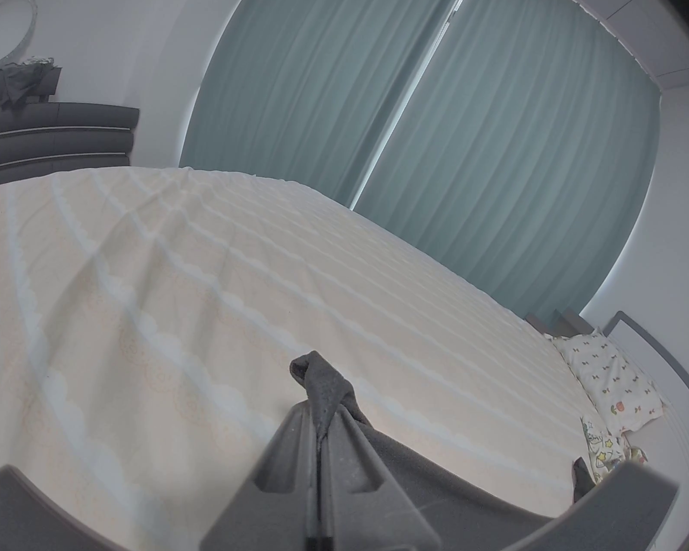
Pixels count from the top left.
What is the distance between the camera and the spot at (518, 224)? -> about 46 in
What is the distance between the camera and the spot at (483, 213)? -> about 48 in
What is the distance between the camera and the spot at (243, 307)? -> about 7 in
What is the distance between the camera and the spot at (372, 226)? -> about 37 in
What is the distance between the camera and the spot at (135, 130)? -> about 40 in
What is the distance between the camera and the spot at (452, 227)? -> about 51 in
